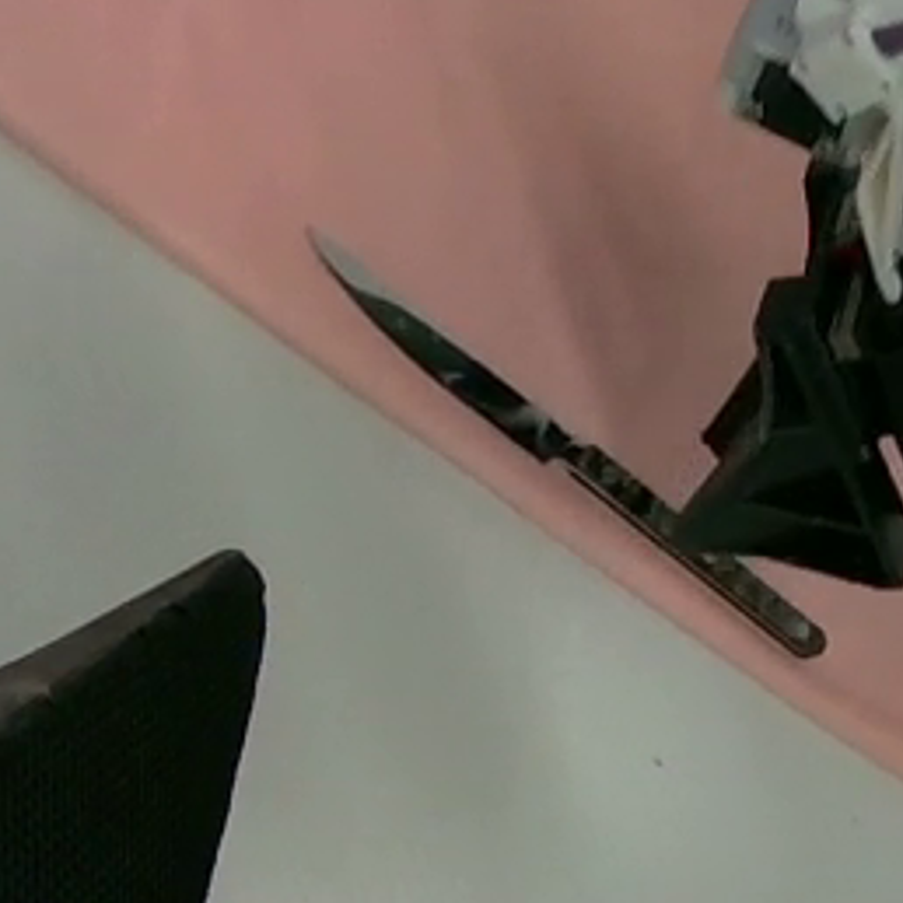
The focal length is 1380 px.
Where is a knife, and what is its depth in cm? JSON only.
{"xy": [432, 351], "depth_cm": 47.3}
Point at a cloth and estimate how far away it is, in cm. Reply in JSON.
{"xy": [509, 134], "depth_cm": 52.4}
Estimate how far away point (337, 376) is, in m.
0.45
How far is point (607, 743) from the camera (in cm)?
45.8
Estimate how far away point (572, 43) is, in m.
0.56
